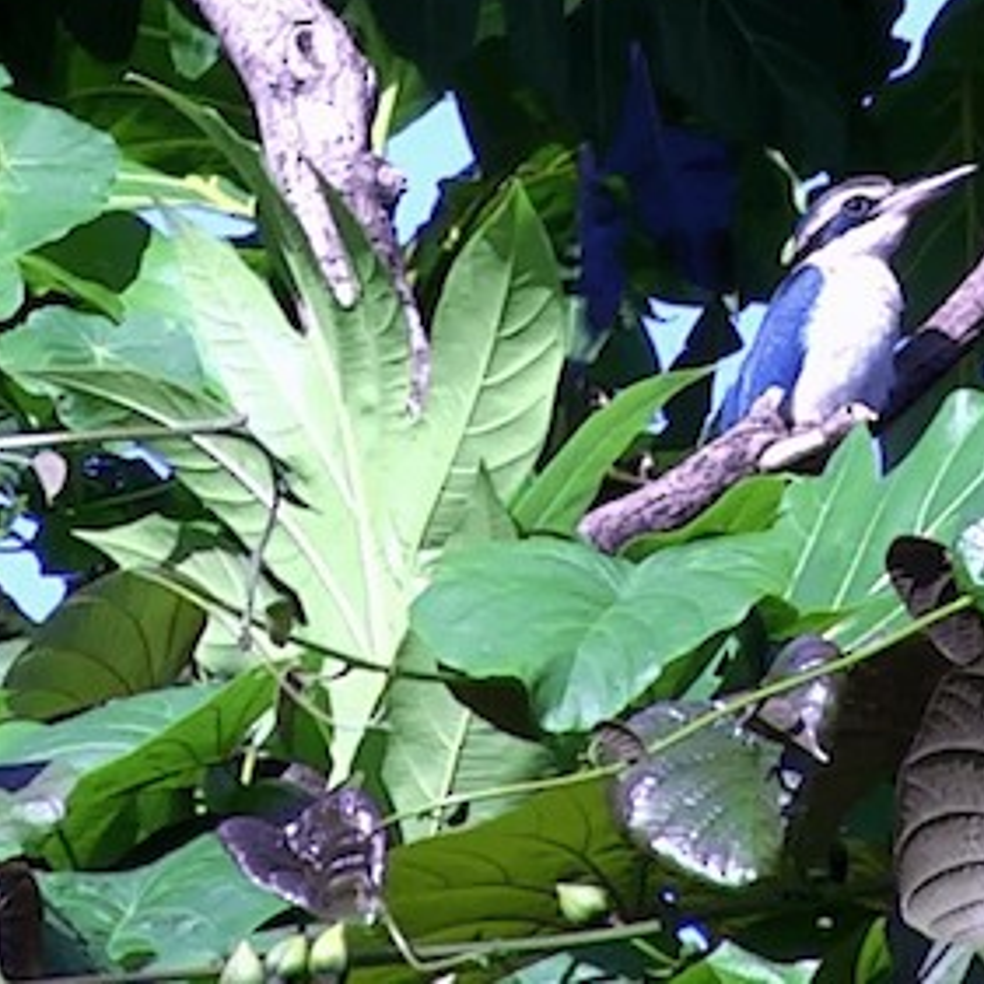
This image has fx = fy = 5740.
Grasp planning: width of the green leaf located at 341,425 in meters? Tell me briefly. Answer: The green leaf located at 341,425 has a width of 0.32 metres.
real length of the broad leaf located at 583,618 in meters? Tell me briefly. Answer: Taking its longest dimension, the broad leaf located at 583,618 measures about 0.21 metres.
